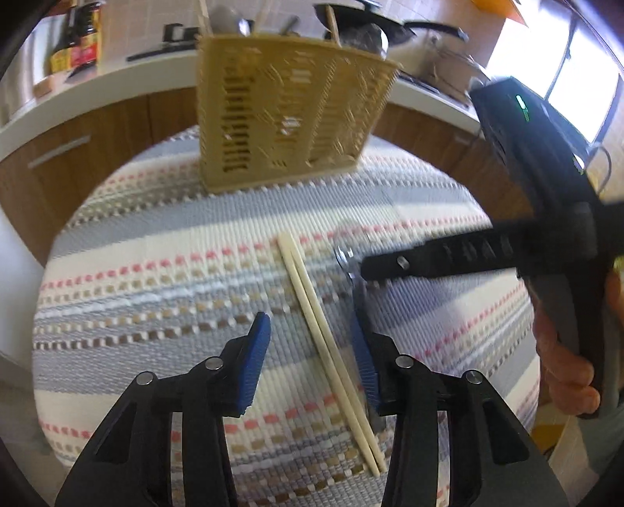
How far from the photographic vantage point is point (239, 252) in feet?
0.60

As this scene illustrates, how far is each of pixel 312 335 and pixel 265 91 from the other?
0.18 m

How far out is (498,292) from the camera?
0.753 ft

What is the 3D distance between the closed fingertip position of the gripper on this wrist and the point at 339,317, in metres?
0.05

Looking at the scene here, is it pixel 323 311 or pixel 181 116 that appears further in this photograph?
pixel 181 116

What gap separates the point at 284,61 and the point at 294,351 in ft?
0.68

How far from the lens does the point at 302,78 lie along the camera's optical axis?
14.8cm

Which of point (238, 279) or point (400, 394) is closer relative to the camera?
point (400, 394)

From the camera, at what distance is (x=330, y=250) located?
0.668 feet

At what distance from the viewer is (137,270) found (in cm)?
15.2

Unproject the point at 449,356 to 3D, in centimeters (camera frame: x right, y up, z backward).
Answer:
(11.9, -8.4, -17.0)

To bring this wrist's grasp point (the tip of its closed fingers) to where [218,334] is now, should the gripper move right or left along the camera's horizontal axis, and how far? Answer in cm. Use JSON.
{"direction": "left", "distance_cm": 6.1}

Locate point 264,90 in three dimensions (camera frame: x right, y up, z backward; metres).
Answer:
(-0.036, 0.127, -0.146)

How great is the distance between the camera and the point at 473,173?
705mm

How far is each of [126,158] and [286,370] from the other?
39.0cm

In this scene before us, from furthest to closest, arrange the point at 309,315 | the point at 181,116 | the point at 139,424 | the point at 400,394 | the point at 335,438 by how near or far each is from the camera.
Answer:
1. the point at 181,116
2. the point at 309,315
3. the point at 335,438
4. the point at 400,394
5. the point at 139,424

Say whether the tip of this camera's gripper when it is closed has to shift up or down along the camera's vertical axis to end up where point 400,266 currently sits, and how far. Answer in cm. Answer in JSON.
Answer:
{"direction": "up", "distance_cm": 3.1}

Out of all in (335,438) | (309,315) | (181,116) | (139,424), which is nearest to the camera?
(139,424)

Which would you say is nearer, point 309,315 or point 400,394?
point 400,394

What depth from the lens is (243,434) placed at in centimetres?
11.2

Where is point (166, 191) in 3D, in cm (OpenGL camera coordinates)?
(-14.4, 6.7, -20.1)

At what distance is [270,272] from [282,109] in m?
0.13

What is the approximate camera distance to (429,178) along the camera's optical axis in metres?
0.33

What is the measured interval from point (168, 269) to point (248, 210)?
0.291 ft

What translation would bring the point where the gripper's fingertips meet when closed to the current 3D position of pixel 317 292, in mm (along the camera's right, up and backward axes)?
(5, 10, -48)

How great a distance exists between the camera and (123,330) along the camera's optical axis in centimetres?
12.5

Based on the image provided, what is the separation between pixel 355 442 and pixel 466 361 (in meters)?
0.12
